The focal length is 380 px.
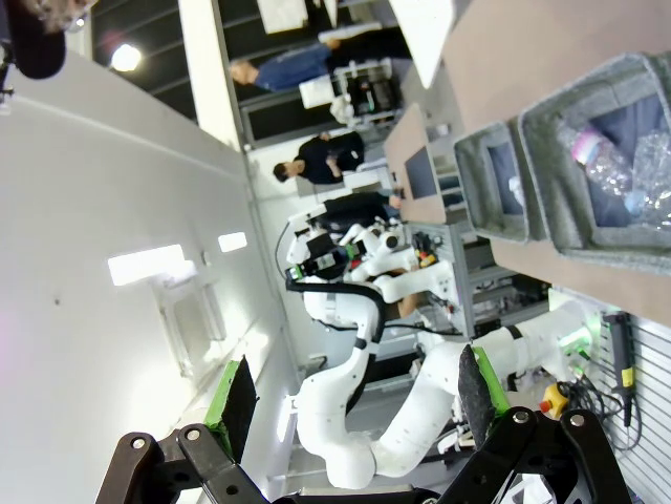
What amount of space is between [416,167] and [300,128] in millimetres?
3879

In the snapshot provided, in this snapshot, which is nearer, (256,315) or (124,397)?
(124,397)

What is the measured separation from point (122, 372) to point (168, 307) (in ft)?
2.585

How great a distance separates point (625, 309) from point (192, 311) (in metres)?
2.994

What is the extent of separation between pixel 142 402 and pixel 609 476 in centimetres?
239.5

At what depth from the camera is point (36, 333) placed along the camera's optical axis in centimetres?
133.6

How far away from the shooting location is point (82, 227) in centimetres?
185.1

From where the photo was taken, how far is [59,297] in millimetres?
1553

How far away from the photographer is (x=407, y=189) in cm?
240.5

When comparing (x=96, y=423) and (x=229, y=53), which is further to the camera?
(x=229, y=53)

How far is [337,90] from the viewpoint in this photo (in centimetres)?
474.6

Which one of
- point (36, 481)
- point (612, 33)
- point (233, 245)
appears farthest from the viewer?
point (233, 245)

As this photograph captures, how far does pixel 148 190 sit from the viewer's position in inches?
106.43

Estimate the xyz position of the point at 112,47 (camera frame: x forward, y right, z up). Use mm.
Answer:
(5035, -3755, 3670)

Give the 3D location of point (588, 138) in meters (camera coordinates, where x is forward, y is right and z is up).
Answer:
(0.396, 0.328, 0.160)

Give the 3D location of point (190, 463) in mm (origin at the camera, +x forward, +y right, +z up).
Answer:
(89, -38, -54)

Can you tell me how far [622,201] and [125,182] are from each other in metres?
2.771

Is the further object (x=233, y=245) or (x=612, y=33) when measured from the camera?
(x=233, y=245)

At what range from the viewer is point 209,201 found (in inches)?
155.00

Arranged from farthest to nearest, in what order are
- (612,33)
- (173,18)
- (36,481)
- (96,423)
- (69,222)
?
1. (173,18)
2. (69,222)
3. (96,423)
4. (36,481)
5. (612,33)

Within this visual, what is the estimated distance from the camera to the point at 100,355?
68.95 inches

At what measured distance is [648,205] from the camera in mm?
346

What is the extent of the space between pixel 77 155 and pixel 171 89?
13.273 ft
